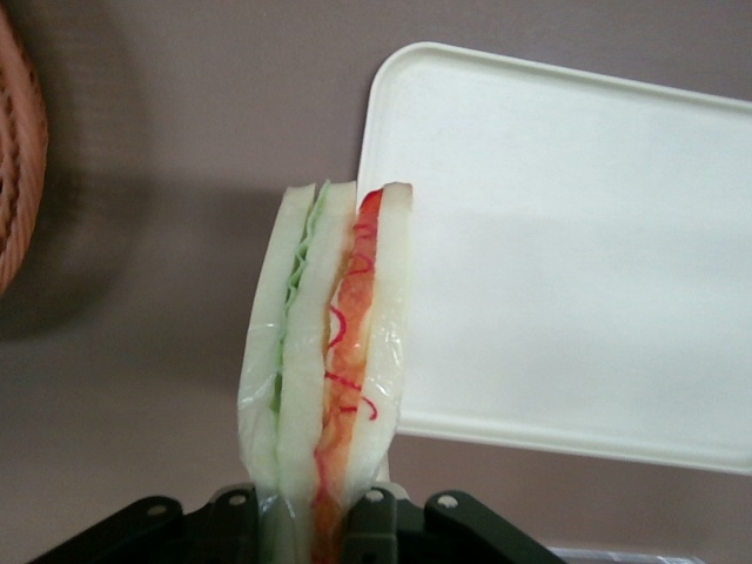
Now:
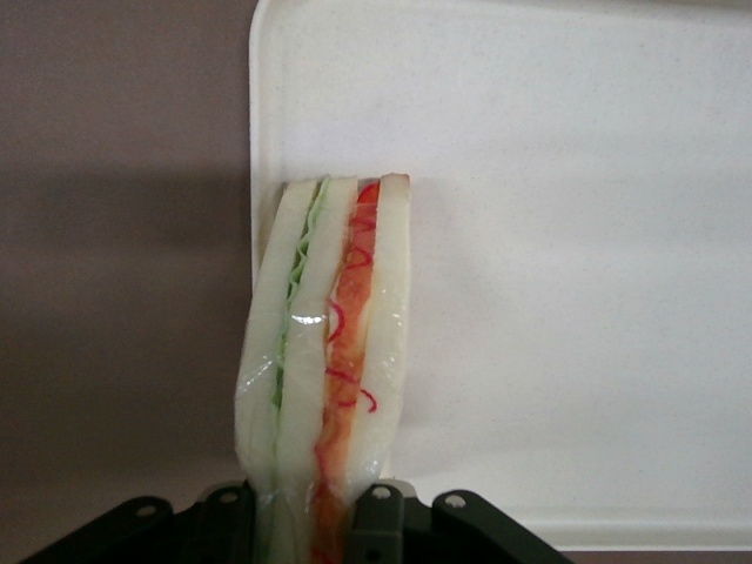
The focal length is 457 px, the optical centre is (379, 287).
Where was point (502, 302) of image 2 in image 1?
[504, 267]
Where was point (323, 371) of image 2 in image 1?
moved
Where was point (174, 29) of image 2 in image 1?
[322, 76]
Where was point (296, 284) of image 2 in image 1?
moved
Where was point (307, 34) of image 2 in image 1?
[402, 87]
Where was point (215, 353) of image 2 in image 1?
hidden
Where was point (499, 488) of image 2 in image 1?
[490, 400]
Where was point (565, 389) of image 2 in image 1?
[541, 333]
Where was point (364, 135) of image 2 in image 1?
[429, 150]
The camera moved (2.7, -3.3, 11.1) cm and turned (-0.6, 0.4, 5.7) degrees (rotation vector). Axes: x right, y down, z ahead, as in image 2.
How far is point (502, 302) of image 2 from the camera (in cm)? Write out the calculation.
Same point in image 1: (504, 267)
Lens distortion: small
Without the rotation = (504, 267) rotated by (0.6, -0.4, -5.7) degrees = (498, 250)
Shift in y = 250 - 302 = -52 px
Pixels from centre = 250 - 287 = -37 px
Depth = (focal length * move down - pixels from centre * move ahead) / shift = (457 * (-3.3) - (-37) * 11.1) / (-52) = (-1508.1 - (-410.7)) / (-52) = -1097.4 / (-52) = 21.1 cm
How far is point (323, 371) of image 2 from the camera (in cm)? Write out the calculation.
Same point in image 1: it moved, so can't triangulate
Depth by eye ≈ 13.2 cm
